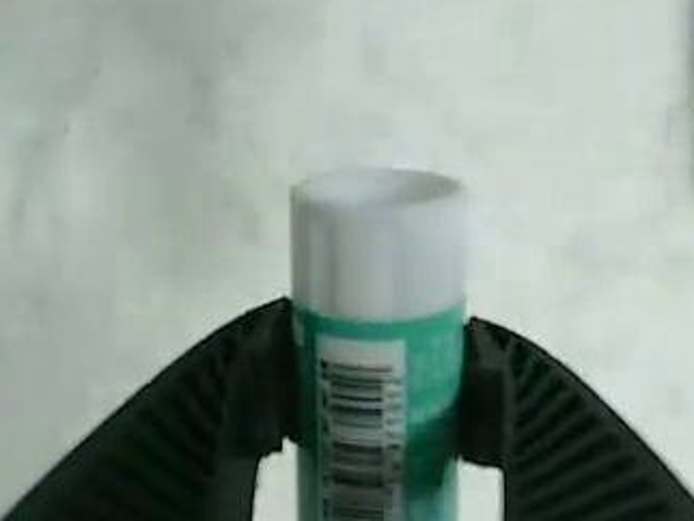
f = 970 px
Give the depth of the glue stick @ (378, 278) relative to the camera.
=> Roughly 121 mm.
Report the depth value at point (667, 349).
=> Roughly 208 mm.
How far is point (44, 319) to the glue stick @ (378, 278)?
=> Roughly 107 mm.
